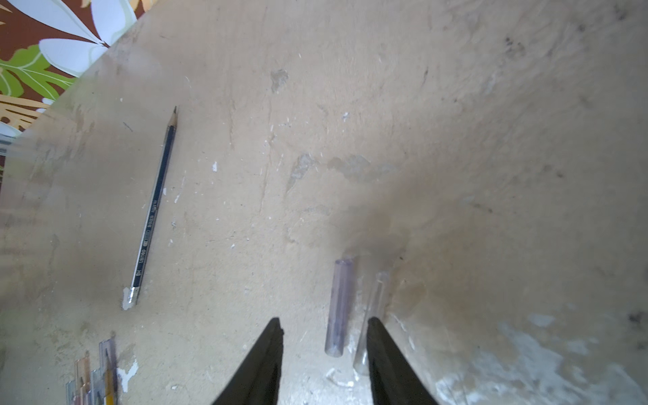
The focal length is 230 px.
Seen from the camera, point (521, 303) lies at a depth of 9.7 cm.
Point (300, 70) lies at a distance from point (272, 31) of about 4.8 cm.
The distance between the lens and point (475, 277) is 10.5 cm.
Point (300, 70) lies at roughly 16.5 cm from the camera.
